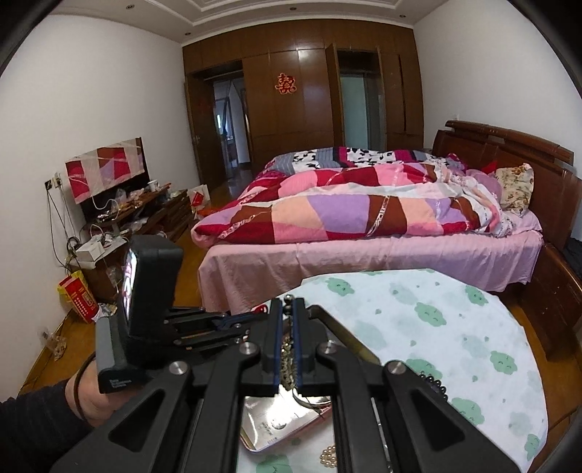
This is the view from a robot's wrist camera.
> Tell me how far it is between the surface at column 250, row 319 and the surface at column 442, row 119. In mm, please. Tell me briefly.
Roughly 3261 millimeters in a straight line.
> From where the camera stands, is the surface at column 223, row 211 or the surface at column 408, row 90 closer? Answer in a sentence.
That's the surface at column 223, row 211.
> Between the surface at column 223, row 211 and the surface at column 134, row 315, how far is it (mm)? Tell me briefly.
Estimated: 952 millimeters.
